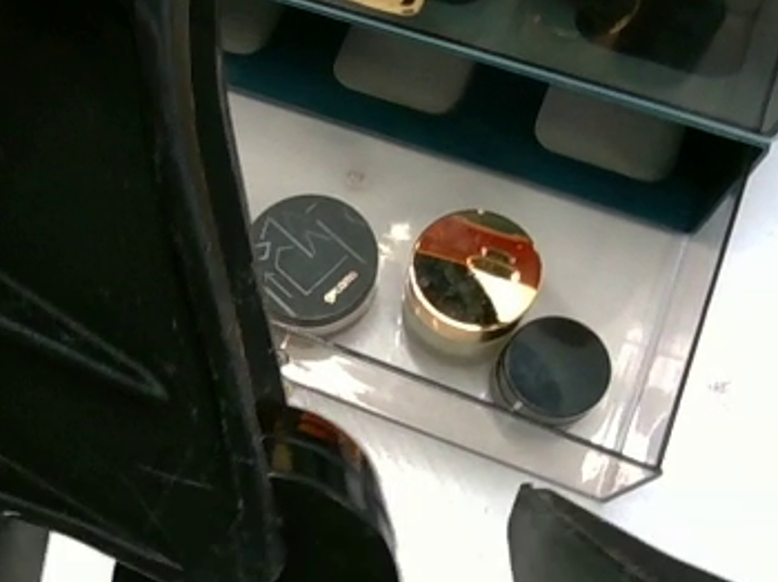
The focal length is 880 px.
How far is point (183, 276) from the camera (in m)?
0.10
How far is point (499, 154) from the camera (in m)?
0.44
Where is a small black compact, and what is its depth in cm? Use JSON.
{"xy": [554, 367], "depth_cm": 36.7}
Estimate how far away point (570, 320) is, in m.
0.37
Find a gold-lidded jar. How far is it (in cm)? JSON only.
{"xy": [470, 283], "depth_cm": 36.6}
